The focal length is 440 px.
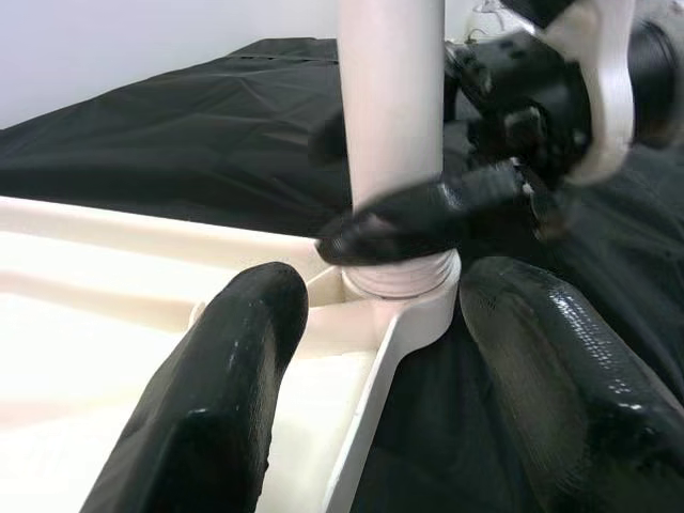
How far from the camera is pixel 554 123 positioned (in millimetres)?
150

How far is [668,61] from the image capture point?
5.87 inches

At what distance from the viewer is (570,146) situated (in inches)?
6.03

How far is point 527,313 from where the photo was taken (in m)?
0.071

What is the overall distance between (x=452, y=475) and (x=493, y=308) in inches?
3.90

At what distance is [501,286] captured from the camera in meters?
0.081

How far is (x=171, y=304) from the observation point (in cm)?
20.9

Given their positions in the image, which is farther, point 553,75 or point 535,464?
point 553,75

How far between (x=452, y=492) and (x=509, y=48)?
0.522 feet

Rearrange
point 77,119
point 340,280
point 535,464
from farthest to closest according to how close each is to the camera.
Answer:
point 77,119, point 340,280, point 535,464

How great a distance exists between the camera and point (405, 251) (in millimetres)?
156

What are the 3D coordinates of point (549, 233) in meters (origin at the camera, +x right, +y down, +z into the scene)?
(0.074, -0.007, 0.159)

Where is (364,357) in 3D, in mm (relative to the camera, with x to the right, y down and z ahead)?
(8, 45, 189)

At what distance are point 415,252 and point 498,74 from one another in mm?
69

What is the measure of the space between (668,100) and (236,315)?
16.8 cm

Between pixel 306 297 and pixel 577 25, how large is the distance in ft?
0.409

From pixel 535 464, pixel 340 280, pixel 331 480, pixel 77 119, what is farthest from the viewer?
pixel 77 119

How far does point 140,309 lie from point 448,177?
0.517 ft

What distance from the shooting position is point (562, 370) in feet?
0.203

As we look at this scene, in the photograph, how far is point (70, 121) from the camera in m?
0.366

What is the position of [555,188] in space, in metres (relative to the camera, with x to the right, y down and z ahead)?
(0.082, -0.026, 0.171)

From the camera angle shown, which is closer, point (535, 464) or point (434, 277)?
point (535, 464)
